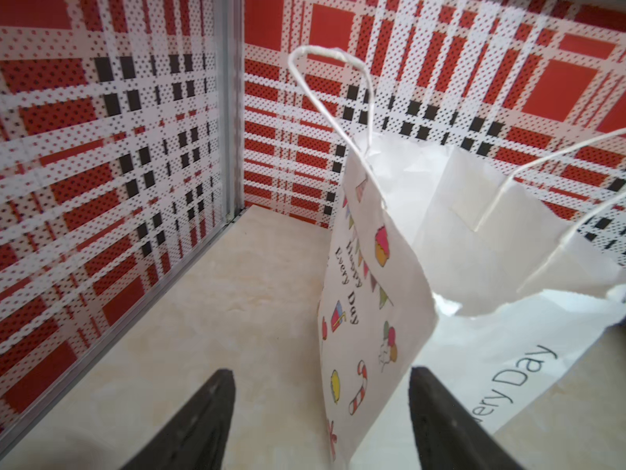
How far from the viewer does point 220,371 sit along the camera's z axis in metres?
0.091

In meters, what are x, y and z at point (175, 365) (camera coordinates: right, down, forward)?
(-0.169, 0.149, 0.329)

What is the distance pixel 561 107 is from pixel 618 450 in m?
0.454

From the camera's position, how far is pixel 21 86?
227 mm

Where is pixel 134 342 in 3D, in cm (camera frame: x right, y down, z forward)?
(-22.6, 12.8, 34.2)

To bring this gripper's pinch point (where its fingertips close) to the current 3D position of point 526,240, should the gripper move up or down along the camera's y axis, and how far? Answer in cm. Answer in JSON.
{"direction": "up", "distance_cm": 4.5}

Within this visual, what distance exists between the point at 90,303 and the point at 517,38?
0.683 metres

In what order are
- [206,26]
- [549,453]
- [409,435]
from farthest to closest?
[206,26] → [549,453] → [409,435]

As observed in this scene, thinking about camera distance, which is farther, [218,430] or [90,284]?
[90,284]

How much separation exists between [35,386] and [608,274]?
1.779 feet

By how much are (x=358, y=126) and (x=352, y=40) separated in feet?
0.419

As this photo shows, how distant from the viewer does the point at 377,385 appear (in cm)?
17.1

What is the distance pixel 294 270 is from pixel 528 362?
0.373m

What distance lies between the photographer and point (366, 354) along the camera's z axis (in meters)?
0.191

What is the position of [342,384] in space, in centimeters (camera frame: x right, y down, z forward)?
(2.7, 12.3, 23.3)

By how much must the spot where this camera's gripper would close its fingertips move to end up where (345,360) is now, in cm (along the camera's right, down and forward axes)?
(2.6, 5.2, 13.3)

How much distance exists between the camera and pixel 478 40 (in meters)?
0.379

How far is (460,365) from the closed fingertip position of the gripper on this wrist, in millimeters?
93

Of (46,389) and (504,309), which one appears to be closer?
(504,309)

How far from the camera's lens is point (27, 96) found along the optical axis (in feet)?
0.765

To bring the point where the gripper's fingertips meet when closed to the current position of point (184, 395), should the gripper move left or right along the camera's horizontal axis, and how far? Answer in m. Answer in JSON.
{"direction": "left", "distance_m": 0.150}

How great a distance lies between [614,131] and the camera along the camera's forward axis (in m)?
0.394

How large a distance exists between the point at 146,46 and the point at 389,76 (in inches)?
13.82

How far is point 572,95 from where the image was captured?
38.5 centimetres

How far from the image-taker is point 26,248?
0.875 ft

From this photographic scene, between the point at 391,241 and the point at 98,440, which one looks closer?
the point at 391,241

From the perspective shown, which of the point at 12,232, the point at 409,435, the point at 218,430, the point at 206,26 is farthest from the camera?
the point at 206,26
